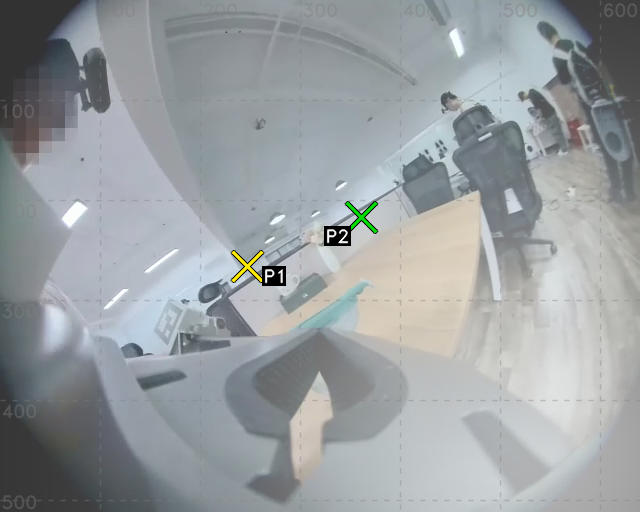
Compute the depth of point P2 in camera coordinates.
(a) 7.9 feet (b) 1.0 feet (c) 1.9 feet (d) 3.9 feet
d

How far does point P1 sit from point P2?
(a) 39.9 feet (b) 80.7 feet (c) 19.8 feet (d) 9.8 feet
c

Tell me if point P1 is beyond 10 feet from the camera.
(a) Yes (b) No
a

